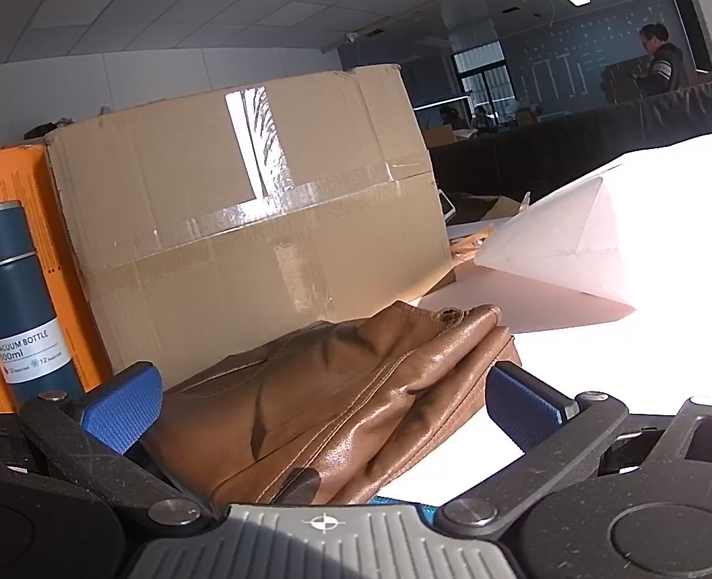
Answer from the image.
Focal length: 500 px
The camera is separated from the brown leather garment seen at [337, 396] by 0.274 m.
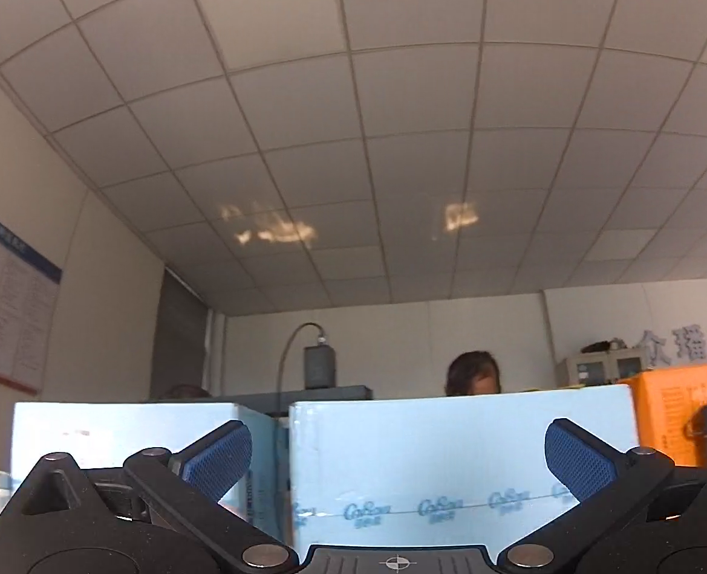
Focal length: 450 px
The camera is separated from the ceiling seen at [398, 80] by 2.023 m.
